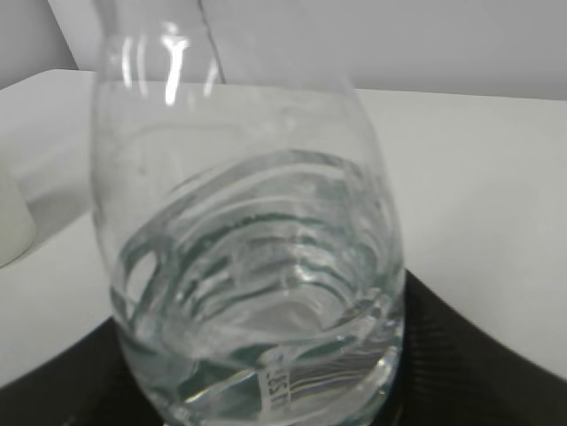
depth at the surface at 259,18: 18.2 in
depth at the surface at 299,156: 13.2 in
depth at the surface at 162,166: 14.4 in
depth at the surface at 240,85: 19.0 in
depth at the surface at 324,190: 11.6 in
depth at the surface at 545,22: 12.3 in
